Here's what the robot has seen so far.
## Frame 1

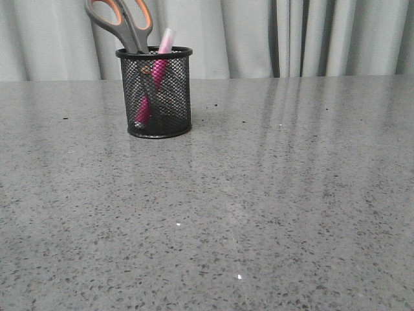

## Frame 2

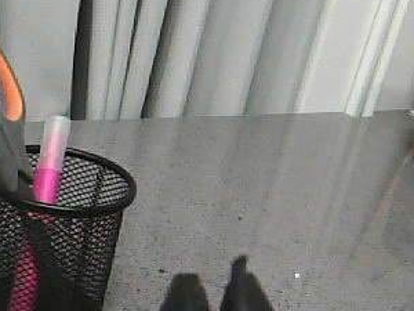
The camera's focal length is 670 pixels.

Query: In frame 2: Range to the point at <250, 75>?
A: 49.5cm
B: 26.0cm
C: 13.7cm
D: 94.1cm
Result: D
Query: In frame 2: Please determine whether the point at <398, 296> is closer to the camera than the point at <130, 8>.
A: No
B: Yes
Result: B
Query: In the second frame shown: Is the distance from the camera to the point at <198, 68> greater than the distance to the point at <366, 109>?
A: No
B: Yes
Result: A
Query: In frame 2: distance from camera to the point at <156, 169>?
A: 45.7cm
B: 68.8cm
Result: B
